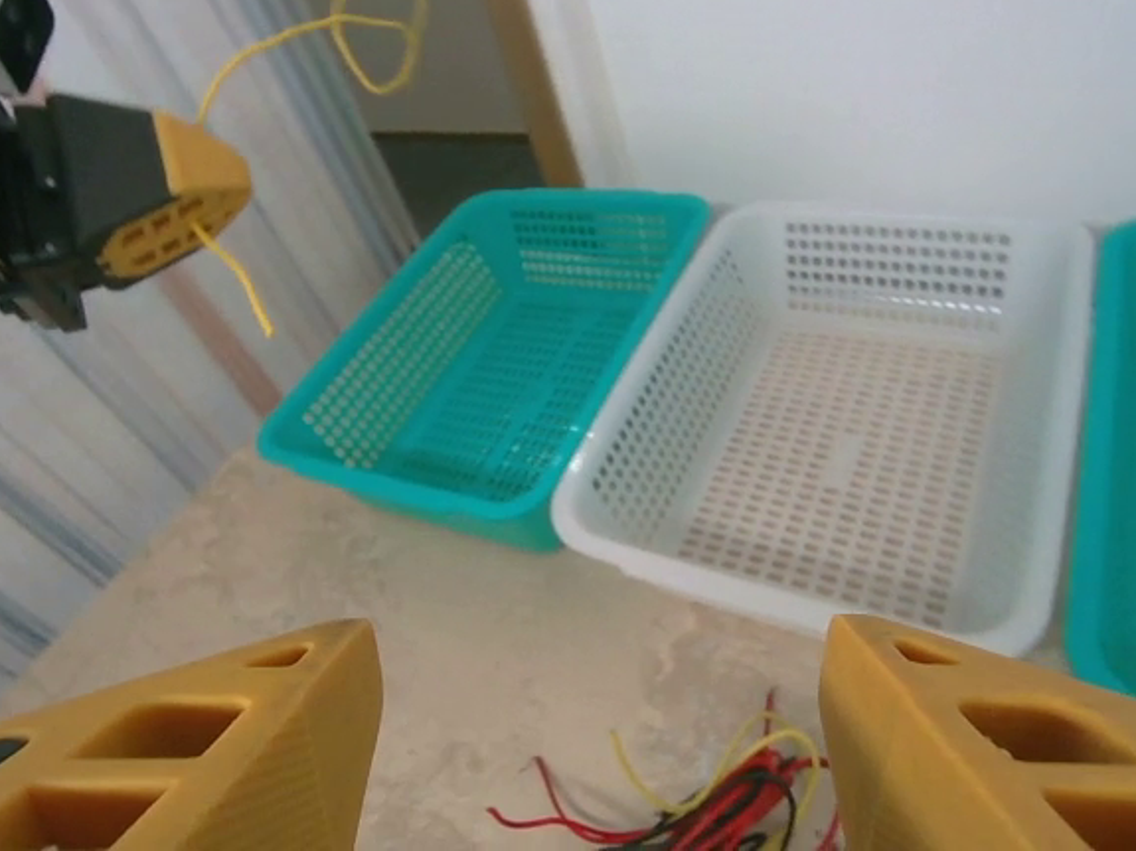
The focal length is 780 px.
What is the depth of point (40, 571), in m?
0.69
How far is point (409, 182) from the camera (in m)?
2.95
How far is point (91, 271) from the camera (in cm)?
28.9
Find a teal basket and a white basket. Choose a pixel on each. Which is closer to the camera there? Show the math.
Teal basket: pixel (447, 407), depth ≈ 71.3 cm
White basket: pixel (832, 431), depth ≈ 57.6 cm
Depths: 57.6 < 71.3
Answer: white basket
